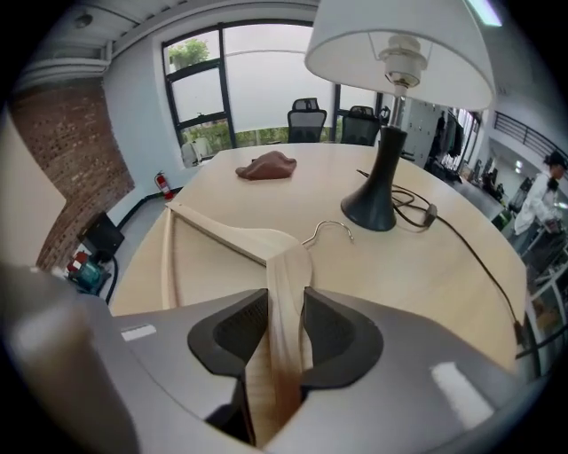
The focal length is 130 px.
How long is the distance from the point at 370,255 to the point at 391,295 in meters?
0.052

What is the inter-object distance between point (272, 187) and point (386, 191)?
20.7 cm

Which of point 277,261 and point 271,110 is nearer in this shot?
point 277,261

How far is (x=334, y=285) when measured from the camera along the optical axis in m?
0.121

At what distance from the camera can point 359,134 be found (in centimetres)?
136.5

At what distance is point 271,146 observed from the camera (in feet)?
1.987

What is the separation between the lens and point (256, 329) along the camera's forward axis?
8.3 cm

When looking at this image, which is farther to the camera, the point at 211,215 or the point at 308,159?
the point at 308,159

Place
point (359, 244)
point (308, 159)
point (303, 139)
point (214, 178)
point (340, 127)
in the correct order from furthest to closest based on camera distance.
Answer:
point (340, 127)
point (303, 139)
point (308, 159)
point (214, 178)
point (359, 244)

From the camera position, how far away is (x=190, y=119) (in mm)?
1501

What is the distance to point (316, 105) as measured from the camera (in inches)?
48.24

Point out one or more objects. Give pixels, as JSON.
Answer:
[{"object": "hanger", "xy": [232, 235]}]

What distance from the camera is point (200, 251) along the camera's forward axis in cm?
14.6

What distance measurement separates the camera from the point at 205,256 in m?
0.142

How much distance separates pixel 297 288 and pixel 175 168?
8.631 ft

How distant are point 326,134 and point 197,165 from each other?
7.236 feet

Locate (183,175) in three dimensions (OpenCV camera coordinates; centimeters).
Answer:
(-170.0, -82.8, 183.8)

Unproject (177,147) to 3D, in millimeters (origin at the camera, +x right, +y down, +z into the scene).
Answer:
(-1745, -1256, 1646)
